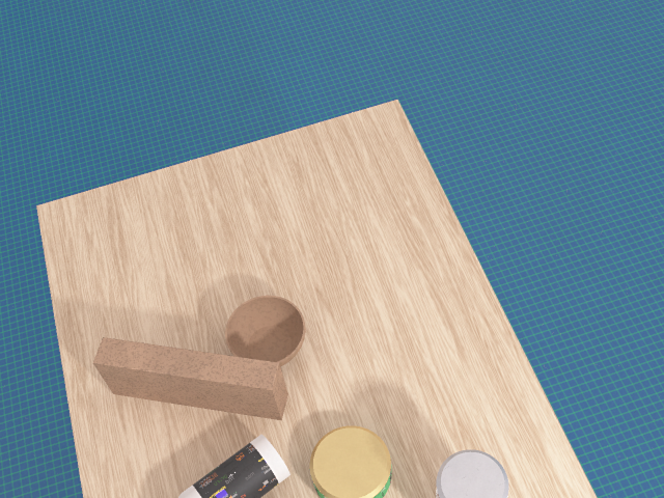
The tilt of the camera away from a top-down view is 34 deg.
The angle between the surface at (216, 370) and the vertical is 90 deg.
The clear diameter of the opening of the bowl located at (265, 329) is 3 in.
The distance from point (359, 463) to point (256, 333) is 8 in.
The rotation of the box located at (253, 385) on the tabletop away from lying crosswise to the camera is 11 deg.
